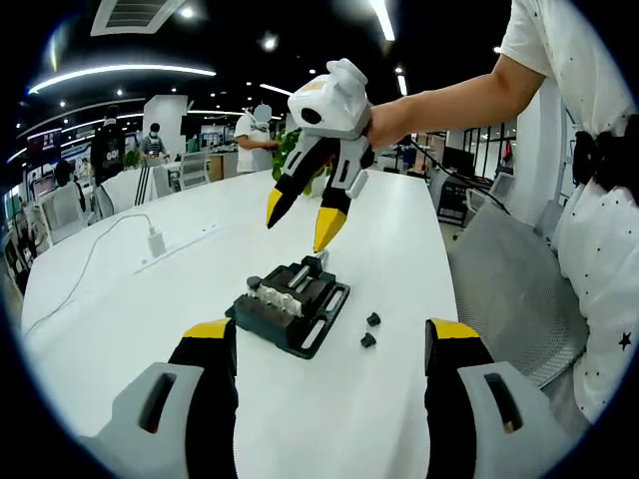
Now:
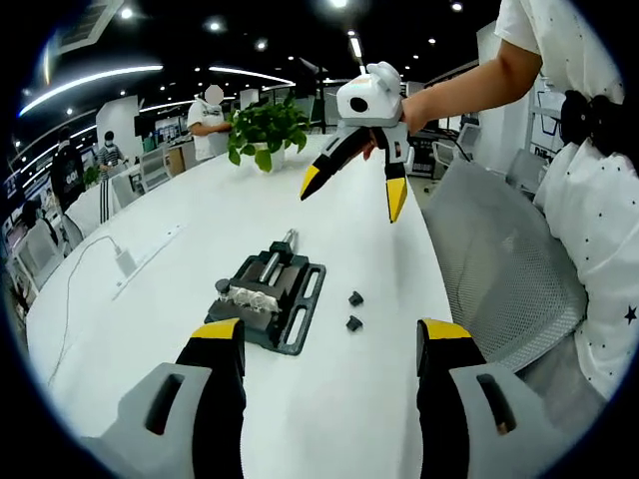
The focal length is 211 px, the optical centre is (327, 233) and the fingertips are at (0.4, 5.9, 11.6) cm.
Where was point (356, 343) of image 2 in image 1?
[367, 358]
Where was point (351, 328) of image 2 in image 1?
[365, 345]
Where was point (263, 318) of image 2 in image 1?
[285, 319]
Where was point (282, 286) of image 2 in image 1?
[308, 295]
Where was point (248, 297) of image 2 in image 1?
[275, 297]
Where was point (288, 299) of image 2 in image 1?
[311, 307]
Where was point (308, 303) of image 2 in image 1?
[328, 316]
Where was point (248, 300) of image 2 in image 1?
[274, 300]
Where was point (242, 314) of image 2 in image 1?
[264, 312]
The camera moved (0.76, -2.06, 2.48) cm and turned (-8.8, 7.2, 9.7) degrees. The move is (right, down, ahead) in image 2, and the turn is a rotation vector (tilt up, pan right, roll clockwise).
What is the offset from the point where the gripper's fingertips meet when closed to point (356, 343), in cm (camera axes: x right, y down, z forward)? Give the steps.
Same point in image 1: (367, 358)
Lens distortion: too large to triangulate
Estimated depth ~ 22.1 cm
Right of the camera ~ 3.4 cm
Down from the camera ~ 12.9 cm
Offset = (right, down, depth) - fingertips = (3.4, 12.9, 22.1) - (0.4, 5.9, 11.6) = (3.0, 7.0, 10.5) cm
Between the fingers? no
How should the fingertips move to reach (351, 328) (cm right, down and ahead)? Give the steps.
Same point in image 1: (365, 345)
Lens distortion: too large to triangulate
Estimated depth ~ 23.2 cm
Right of the camera ~ 3.0 cm
Down from the camera ~ 11.4 cm
Offset = (right, down, depth) - fingertips = (3.0, 11.4, 23.2) - (0.4, 5.9, 11.6) = (2.6, 5.5, 11.6) cm
Between the fingers? no
